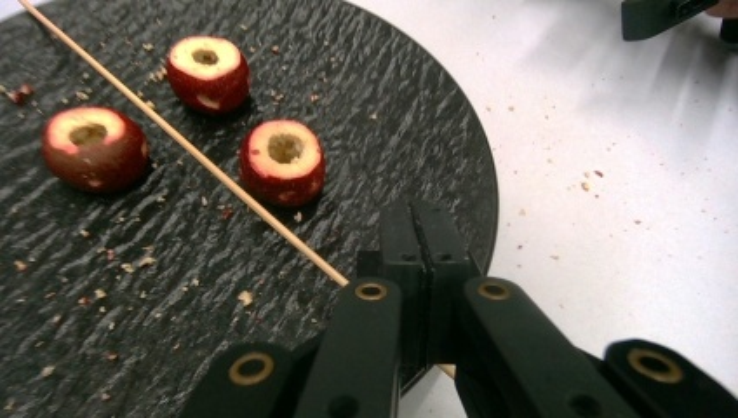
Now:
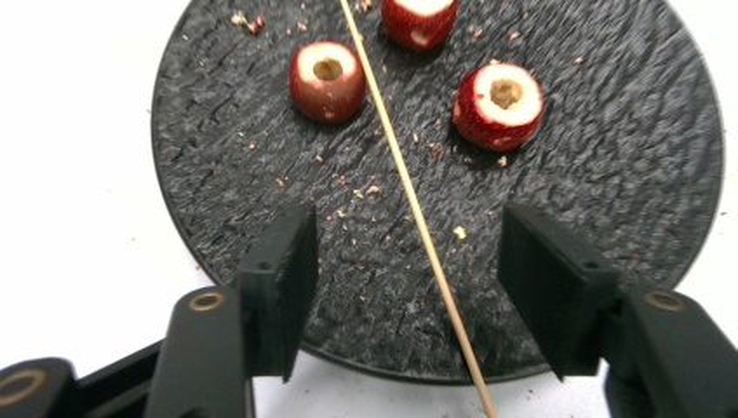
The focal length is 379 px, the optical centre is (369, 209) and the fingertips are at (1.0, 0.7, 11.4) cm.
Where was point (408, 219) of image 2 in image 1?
[186, 290]
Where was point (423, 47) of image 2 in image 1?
[218, 111]
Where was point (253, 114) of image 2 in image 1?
[1, 189]
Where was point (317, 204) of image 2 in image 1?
[72, 286]
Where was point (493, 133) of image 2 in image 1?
[273, 188]
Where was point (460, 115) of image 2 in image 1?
[242, 173]
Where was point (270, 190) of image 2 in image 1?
[4, 277]
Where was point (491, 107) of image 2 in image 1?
[268, 162]
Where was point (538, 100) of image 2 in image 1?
[317, 152]
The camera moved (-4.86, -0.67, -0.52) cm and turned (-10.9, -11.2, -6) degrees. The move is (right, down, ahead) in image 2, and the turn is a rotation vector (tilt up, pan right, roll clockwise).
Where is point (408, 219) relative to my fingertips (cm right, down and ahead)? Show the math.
In image 1: (186, 290)
Lens distortion: small
With the camera's turn undone = (186, 290) rotated by (10.9, 11.2, 6) degrees = (270, 199)
Parallax in x = 270 − 408 = -138 px
Pixels from centre = 270 − 369 = -99 px
Depth = (focal length × move right − pixels from centre × move ahead) ÷ parallax = (379 × (-4.86) − (-99) × (-0.52)) ÷ (-138) = (-1841.94 − 51.48) ÷ (-138) = -1893.42 ÷ (-138) = 13.7 cm
Right of the camera = (x − centre x) × depth ÷ focal length = (408 − 369) × 13.7 ÷ 379 = 1.4 cm
Down from the camera = (y − centre y) × depth ÷ focal length = (219 − 209) × 13.7 ÷ 379 = 0.4 cm
From the fingertips = (right, down, depth) − fingertips = (1.4, 0.4, 13.7) − (1.0, 0.7, 11.4) = (0.4, -0.3, 2.3) cm
Between the fingers? no
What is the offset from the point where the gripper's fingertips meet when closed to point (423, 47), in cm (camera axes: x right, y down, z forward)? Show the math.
In image 1: (218, 111)
Lens distortion: small
With the camera's turn undone = (218, 111) rotated by (10.9, 11.2, 6) degrees = (306, 25)
Parallax in x = 306 − 423 = -117 px
Pixels from centre = 306 − 369 = -63 px
Depth = (focal length × move right − pixels from centre × move ahead) ÷ parallax = (379 × (-4.86) − (-63) × (-0.52)) ÷ (-117) = (-1841.94 − 32.76) ÷ (-117) = -1874.7 ÷ (-117) = 16.0 cm
Right of the camera = (x − centre x) × depth ÷ focal length = (423 − 369) × 16.0 ÷ 379 = 2.3 cm
Down from the camera = (y − centre y) × depth ÷ focal length = (47 − 209) × 16.0 ÷ 379 = -6.8 cm
From the fingertips = (right, down, depth) − fingertips = (2.3, -6.8, 16.0) − (1.0, 0.7, 11.4) = (1.3, -7.5, 4.6) cm
Between the fingers? no
